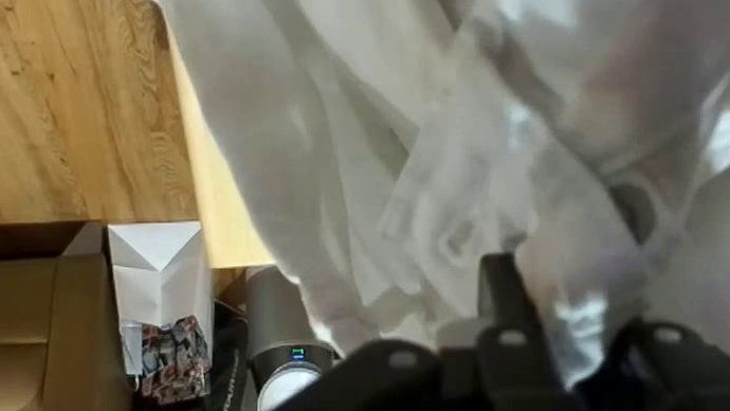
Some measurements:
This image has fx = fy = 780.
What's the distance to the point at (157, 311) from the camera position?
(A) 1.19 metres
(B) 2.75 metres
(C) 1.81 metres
C
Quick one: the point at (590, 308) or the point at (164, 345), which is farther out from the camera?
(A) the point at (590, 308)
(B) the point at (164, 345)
B
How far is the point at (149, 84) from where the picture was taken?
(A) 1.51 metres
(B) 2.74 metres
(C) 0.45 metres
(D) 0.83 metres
A
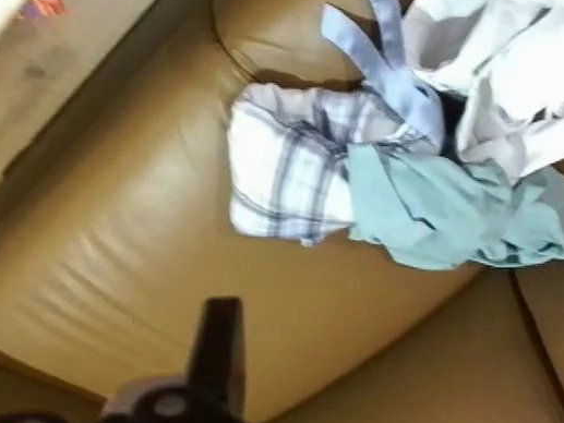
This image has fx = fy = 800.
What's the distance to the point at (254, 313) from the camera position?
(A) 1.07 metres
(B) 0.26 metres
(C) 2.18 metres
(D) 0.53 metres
A
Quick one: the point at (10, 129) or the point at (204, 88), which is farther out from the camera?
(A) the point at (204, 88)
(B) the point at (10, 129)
B
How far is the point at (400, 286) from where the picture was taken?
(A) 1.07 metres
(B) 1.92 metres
A
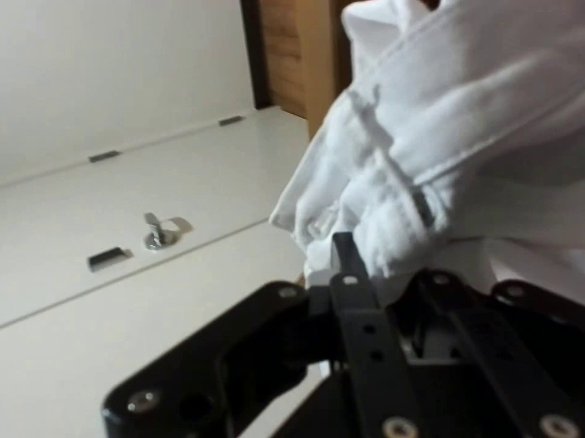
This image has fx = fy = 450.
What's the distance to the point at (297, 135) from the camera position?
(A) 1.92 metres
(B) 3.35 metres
A
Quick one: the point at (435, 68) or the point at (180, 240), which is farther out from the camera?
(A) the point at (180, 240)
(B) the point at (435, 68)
A
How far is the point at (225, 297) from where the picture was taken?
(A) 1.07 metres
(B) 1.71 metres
A
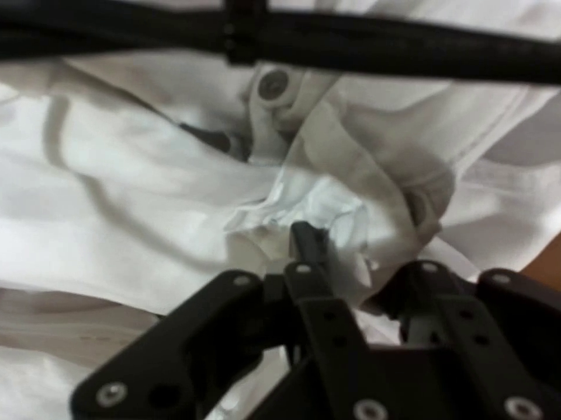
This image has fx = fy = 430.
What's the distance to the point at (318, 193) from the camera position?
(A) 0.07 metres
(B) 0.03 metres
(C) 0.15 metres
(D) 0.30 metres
C
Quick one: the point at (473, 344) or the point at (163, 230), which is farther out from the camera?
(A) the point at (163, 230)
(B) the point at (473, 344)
A
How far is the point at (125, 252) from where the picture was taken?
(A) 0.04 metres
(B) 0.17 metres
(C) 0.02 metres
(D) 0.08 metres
B
